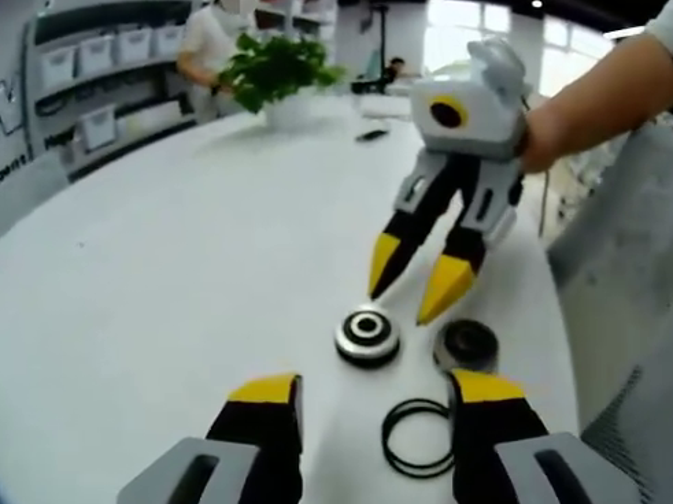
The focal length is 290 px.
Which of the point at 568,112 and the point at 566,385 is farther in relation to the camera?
the point at 568,112

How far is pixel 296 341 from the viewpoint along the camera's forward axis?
196 mm

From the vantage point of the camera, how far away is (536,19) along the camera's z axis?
2664mm

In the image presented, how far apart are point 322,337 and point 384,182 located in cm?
28.9

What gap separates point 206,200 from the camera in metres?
0.409

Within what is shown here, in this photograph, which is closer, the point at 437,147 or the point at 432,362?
the point at 432,362

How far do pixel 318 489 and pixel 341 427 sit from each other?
1.58 inches

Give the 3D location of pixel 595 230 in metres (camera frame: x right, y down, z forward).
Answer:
(0.259, -0.019, 0.207)

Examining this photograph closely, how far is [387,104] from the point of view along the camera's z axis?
1222 millimetres

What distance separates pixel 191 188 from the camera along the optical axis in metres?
0.461

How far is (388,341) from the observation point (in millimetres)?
173

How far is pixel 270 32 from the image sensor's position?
267.9 centimetres

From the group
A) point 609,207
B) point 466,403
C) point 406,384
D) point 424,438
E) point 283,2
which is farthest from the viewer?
point 283,2

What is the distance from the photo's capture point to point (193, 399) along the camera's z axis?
156mm

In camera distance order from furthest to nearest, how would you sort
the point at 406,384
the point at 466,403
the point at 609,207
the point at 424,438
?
1. the point at 609,207
2. the point at 406,384
3. the point at 424,438
4. the point at 466,403

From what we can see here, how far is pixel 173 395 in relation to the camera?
15.6 centimetres

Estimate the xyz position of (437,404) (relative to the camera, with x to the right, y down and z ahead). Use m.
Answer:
(0.057, 0.091, 0.147)

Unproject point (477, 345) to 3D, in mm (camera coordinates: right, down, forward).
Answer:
(86, 59, 158)

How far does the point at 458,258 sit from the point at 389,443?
0.121 metres

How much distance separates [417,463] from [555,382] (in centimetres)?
11.0

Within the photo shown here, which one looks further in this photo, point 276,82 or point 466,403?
point 276,82

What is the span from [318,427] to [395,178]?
0.378m

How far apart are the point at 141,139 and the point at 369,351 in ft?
8.510
